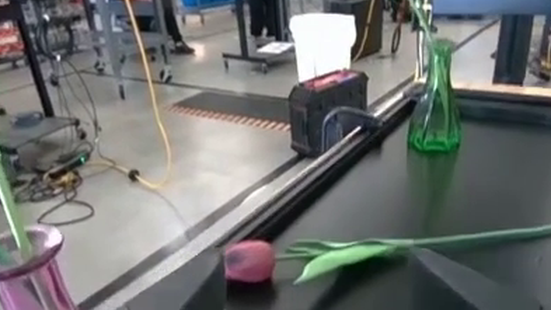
Question: Need to know the nearer one: the spot at column 244, row 237 or the spot at column 98, row 251.
Answer: The spot at column 244, row 237.

Question: does the spot at column 218, row 49 exceed 2.3 meters in distance from the camera
True or false?
Answer: True.

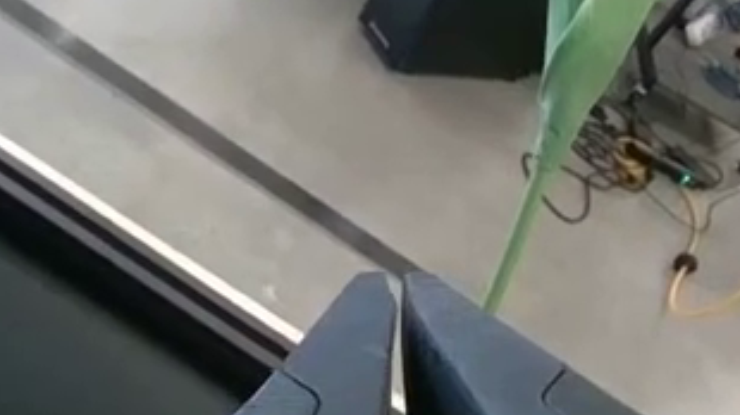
Question: Need to know the nearer one: the spot at column 698, row 129 or the spot at column 333, row 29.
Answer: The spot at column 333, row 29.

Question: does the spot at column 122, row 165 exceed 0.73 meters in distance from the camera
True or false?
Answer: True.

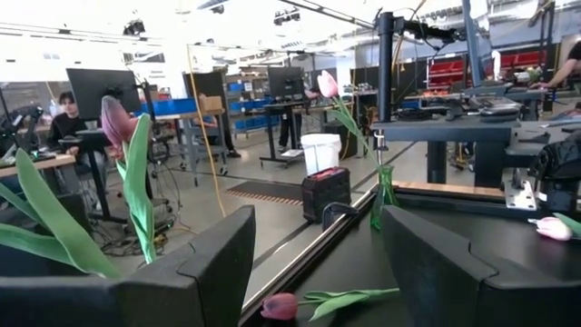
Question: Need to know the nearer one: the spot at column 512, row 190 or the spot at column 71, row 169.
Answer: The spot at column 512, row 190.

Question: does the spot at column 209, row 90 exceed 2 meters in distance from the camera
True or false?
Answer: True.

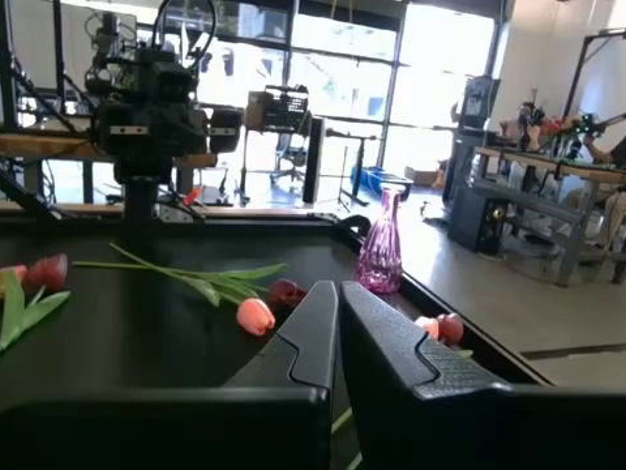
Question: Need to know the nearer one: the spot at column 351, row 325 or the spot at column 446, row 73.
Answer: The spot at column 351, row 325.

Question: does the spot at column 406, row 120 exceed 2 meters in distance from the camera
True or false?
Answer: True.

